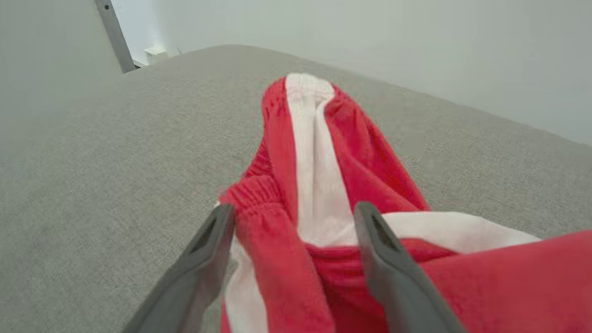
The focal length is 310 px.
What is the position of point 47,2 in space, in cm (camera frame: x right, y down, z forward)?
(-68.2, -45.2, 83.7)

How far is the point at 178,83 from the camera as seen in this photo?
392mm

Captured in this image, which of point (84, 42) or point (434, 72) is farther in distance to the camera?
point (84, 42)

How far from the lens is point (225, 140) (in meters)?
0.28

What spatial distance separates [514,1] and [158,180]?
484mm

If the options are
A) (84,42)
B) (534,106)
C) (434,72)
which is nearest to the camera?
(534,106)

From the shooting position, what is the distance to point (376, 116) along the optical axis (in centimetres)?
31.4

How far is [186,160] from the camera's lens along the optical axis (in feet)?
0.85

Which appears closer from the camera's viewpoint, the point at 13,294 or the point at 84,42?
the point at 13,294

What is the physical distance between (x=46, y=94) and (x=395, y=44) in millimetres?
1011

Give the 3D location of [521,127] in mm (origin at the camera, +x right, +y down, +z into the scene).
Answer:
(241, -42, 317)

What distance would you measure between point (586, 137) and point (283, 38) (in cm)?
57.1

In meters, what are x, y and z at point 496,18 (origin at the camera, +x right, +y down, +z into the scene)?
(0.277, -0.206, 0.415)

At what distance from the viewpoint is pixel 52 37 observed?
2.882ft

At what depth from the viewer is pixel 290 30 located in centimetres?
66.2

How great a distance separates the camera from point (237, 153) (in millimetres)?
261

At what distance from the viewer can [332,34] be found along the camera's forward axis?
1.964ft

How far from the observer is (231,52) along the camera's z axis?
50.6 cm

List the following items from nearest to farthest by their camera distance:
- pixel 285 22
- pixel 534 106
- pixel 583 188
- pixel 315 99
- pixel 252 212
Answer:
pixel 252 212
pixel 315 99
pixel 583 188
pixel 534 106
pixel 285 22

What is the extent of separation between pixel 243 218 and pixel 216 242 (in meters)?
0.02

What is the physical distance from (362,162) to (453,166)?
14.2 cm

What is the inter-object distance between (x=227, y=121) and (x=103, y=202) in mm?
129

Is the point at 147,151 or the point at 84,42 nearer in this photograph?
the point at 147,151
